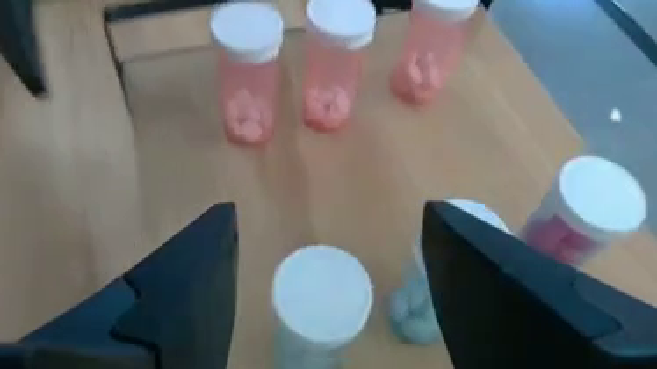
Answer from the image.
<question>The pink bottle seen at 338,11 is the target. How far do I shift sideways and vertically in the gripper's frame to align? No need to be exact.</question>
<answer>Right by 1 cm, then up by 2 cm.</answer>
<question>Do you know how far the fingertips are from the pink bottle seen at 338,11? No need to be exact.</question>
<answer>12 cm.</answer>
